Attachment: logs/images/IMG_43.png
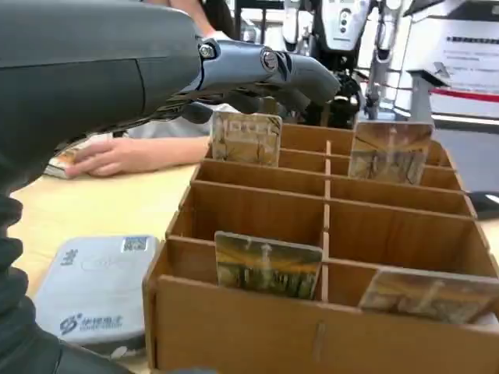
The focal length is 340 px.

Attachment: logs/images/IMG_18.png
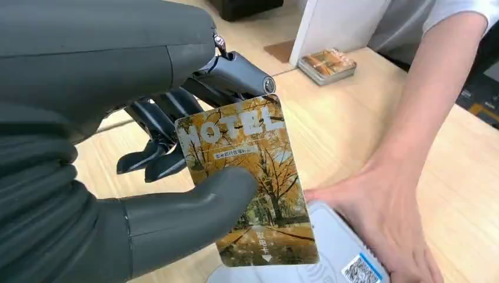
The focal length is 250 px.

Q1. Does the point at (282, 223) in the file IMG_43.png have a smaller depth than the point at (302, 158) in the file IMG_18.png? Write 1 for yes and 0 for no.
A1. 1

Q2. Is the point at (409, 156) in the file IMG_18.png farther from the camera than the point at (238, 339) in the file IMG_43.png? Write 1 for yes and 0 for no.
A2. 1

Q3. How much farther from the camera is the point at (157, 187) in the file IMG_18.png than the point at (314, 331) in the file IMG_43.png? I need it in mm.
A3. 56 millimeters

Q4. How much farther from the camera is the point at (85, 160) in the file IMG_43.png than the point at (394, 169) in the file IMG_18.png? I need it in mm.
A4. 275 millimeters

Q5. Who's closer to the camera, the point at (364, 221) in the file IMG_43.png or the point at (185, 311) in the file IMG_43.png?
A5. the point at (185, 311) in the file IMG_43.png

